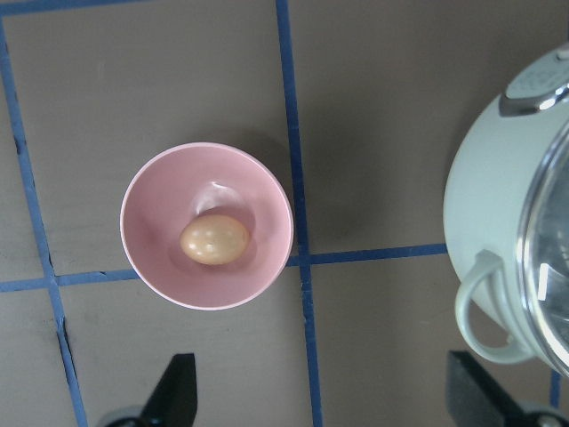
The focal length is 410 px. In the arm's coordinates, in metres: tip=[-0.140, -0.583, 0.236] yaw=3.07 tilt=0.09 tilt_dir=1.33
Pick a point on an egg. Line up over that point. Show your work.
Egg: at (214, 239)
Spot straight below the gripper: (304, 230)
Gap right in the image ≈ -0.075 m
Gap up in the image ≈ 0.002 m
Image right, in the arm's axes = (cos(yaw), sin(yaw)) = (cos(3.07), sin(3.07)) = (-0.997, 0.072)
Image up, in the arm's axes = (-sin(yaw), cos(yaw)) = (-0.072, -0.997)
Move = gap right × image right + gap up × image up = -0.075 × (-0.997, 0.072) + 0.002 × (-0.072, -0.997) = (0.075, -0.007) m
Target = tip + move = (-0.140, -0.583) + (0.075, -0.007) = (-0.065, -0.590) m
Distance to move = √(0.075² + (-0.007)²) = 0.075 m
Lined up already (within 0.02 m)? 0.075 ≥ 0.02, so no
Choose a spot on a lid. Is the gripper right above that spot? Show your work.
Lid: at (544, 322)
Spot straight below the gripper: (304, 230)
Gap right in the image ≈ 0.142 m
Gap up in the image ≈ -0.026 m
Image right, in the arm's axes = (cos(yaw), sin(yaw)) = (cos(3.07), sin(3.07)) = (-0.997, 0.072)
Image up, in the arm's axes = (-sin(yaw), cos(yaw)) = (-0.072, -0.997)
Move = gap right × image right + gap up × image up = 0.142 × (-0.997, 0.072) + (-0.026) × (-0.072, -0.997) = (-0.140, 0.036) m
Target = tip + move = (-0.140, -0.583) + (-0.140, 0.036) = (-0.280, -0.547) m
Distance to move = √((-0.140)² + 0.036²) = 0.145 m
Lined up (within 0.02 m)? 0.145 ≥ 0.02, so no
